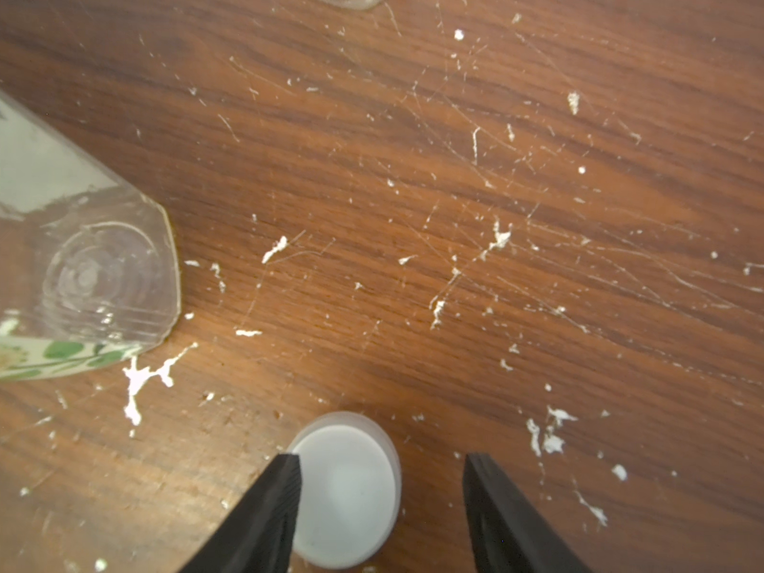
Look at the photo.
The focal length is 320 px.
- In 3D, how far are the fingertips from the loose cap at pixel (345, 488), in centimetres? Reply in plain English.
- The loose cap at pixel (345, 488) lies roughly 0.9 cm from the fingertips.
